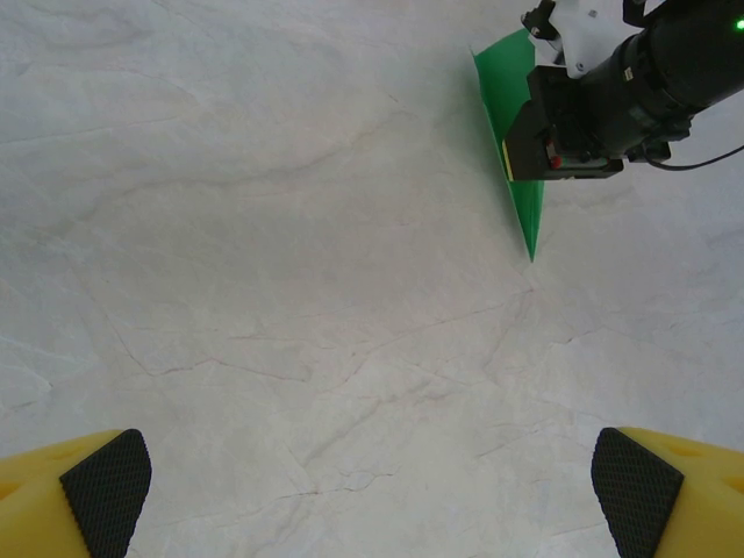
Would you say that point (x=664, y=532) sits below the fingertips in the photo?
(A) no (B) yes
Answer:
(B)
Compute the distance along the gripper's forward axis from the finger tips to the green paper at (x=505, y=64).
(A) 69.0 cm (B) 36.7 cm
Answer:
(B)
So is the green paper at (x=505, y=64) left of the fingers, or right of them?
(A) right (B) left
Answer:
(A)
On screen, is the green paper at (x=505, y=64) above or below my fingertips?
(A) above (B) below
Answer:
(A)
